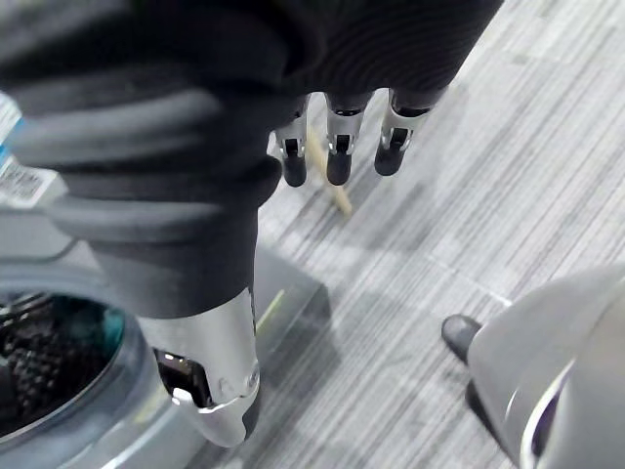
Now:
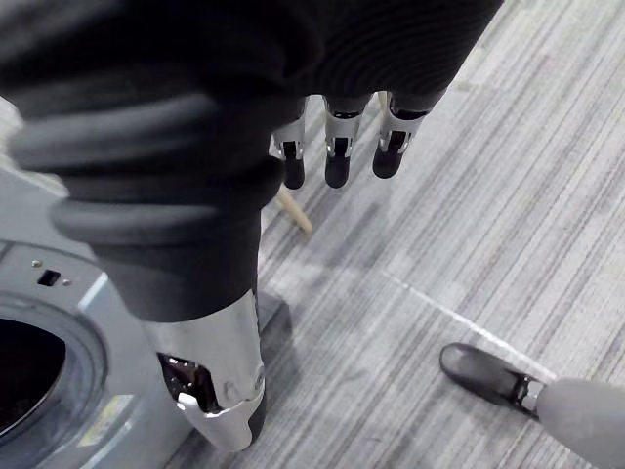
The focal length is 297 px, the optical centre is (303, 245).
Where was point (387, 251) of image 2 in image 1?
[432, 235]
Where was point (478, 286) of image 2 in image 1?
[532, 273]
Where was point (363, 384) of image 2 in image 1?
[407, 368]
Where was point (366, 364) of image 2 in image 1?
[410, 349]
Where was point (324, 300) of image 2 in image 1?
[365, 283]
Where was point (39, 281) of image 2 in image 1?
hidden
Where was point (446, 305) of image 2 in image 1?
[497, 291]
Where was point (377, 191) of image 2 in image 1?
[422, 171]
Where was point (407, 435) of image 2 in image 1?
[453, 420]
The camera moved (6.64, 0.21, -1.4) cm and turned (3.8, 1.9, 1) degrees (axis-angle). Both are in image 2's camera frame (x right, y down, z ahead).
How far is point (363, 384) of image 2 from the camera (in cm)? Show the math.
Same point in image 1: (407, 368)
Lens distortion: small
With the camera's turn undone = (407, 368) rotated by (-3.8, -1.9, -1) degrees = (401, 388)
Shift in x = 401 − 363 = 38 px
Pixels from centre = 401 − 303 = 98 px
Depth = (focal length × move right − pixels from centre × move ahead) ÷ shift = (297 × 6.64 − 98 × (-1.4)) ÷ 38 = (1972.08 − (-137.2)) ÷ 38 = 2109.28 ÷ 38 = 55.5 cm
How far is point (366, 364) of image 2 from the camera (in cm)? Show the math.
Same point in image 1: (410, 349)
Lens distortion: small
With the camera's turn undone = (410, 349) rotated by (-3.8, -1.9, -1) degrees = (404, 368)
Shift in x = 404 − 366 = 38 px
Pixels from centre = 404 − 303 = 101 px
Depth = (focal length × move right − pixels from centre × move ahead) ÷ shift = (297 × 6.64 − 101 × (-1.4)) ÷ 38 = (1972.08 − (-141.4)) ÷ 38 = 2113.48 ÷ 38 = 55.6 cm
